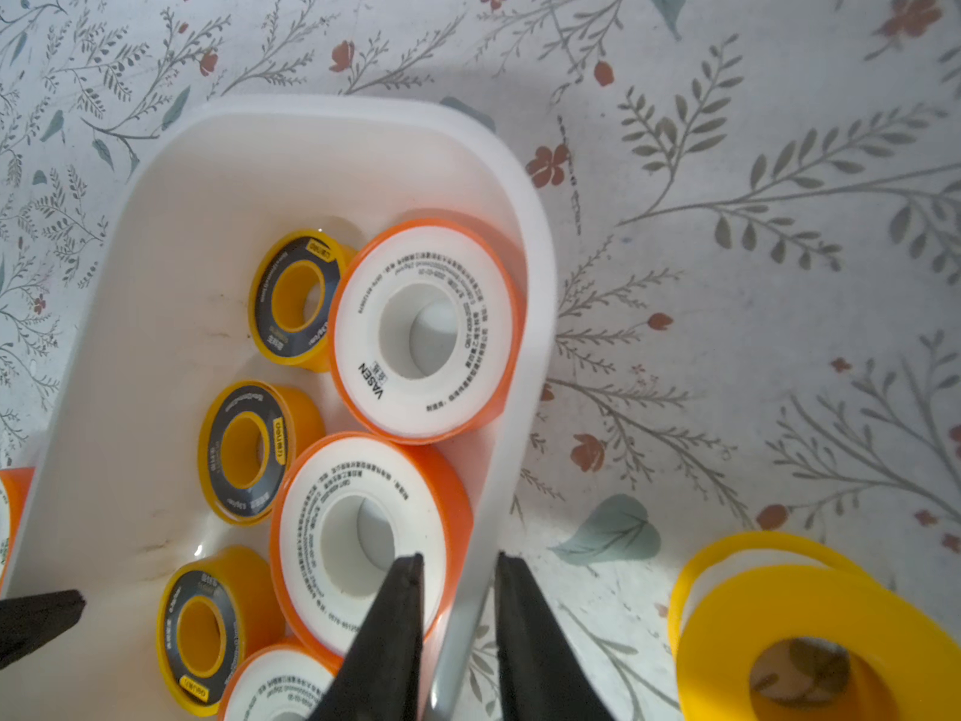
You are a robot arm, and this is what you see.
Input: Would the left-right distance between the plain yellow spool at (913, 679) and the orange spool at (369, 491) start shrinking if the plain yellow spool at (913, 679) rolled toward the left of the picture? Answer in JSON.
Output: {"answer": "yes"}
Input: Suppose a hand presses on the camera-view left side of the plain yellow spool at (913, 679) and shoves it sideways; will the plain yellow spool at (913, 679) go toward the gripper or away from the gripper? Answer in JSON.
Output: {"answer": "away from the gripper"}
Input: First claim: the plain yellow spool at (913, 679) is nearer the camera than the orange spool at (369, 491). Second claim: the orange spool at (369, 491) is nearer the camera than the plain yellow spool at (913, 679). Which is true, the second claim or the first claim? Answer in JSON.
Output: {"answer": "the first claim"}
